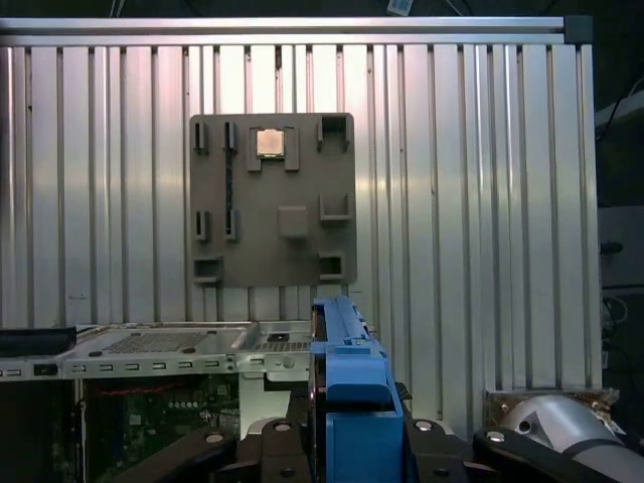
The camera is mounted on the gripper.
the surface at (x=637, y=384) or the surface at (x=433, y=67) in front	the surface at (x=433, y=67)
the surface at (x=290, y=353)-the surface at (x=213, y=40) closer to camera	the surface at (x=290, y=353)
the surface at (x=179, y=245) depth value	50.6 centimetres
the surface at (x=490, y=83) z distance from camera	52.2 centimetres
